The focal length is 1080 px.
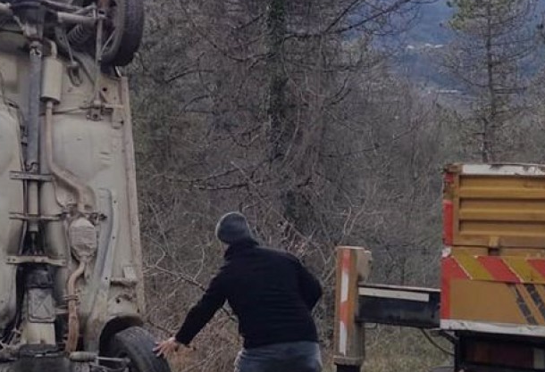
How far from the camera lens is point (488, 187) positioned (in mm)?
6800

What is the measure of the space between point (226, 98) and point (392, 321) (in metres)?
11.9

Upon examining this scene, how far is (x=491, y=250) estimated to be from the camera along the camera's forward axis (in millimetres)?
6685

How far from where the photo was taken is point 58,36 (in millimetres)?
7154

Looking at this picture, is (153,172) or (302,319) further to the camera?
(153,172)

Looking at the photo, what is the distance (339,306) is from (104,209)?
1.90m

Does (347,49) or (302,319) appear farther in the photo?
(347,49)

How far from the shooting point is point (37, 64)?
6.94 meters

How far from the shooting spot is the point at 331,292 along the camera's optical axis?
53.4 feet

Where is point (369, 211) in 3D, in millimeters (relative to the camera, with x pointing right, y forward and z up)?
(1615, 18469, -437)

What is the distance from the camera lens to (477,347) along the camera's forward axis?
271 inches

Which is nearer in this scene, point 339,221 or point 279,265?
point 279,265

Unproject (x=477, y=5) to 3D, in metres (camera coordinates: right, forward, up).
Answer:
(6.07, 33.13, 5.39)

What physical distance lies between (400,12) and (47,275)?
1377 cm

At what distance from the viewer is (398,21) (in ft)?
64.8

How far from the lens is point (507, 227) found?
670 cm

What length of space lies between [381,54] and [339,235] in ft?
13.6

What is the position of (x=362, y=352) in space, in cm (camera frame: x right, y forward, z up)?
(62, 766, -117)

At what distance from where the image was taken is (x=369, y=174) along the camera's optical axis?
839 inches

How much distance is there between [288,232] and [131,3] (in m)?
8.52

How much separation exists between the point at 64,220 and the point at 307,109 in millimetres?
12402
